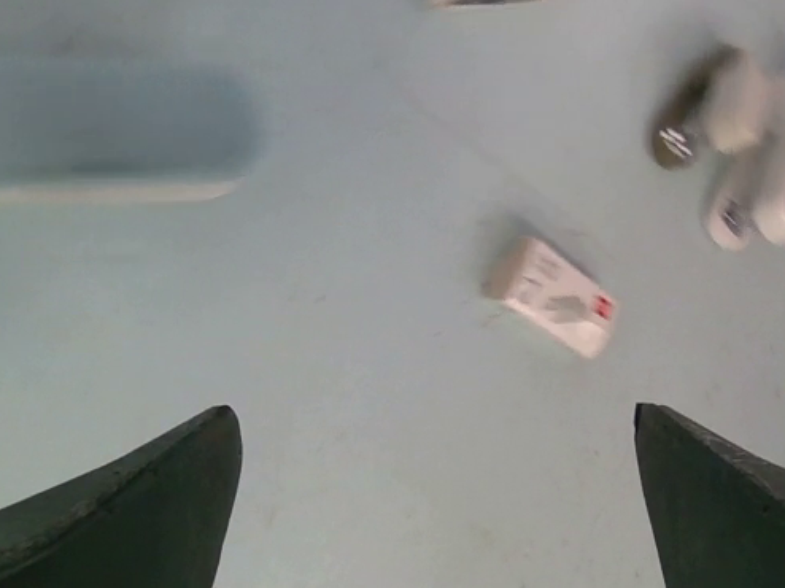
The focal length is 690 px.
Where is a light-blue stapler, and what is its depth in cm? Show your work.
Location: (3, 126)
Endpoints: (13, 58), (15, 203)
Apparent size = √((15 − 13)² + (203 − 58)²) = 145 px
Physical size ≈ 4.1 cm
Distance = focal length × physical size / apparent size = 690 × 4.1 / 145 = 19.5 cm
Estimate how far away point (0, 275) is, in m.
0.19
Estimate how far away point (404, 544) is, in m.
0.27
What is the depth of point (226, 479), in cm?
14.0
